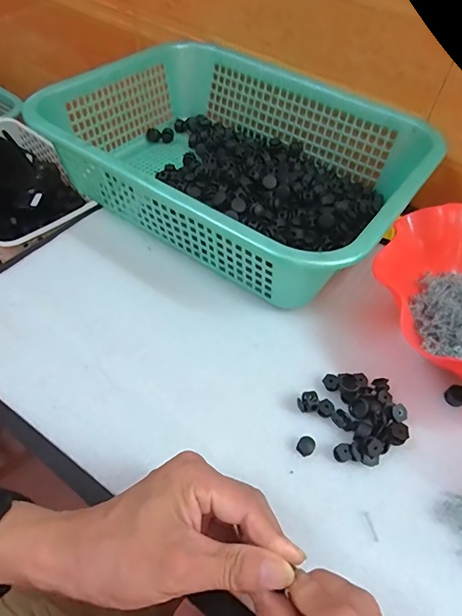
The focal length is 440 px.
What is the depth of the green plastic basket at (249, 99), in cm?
48.8
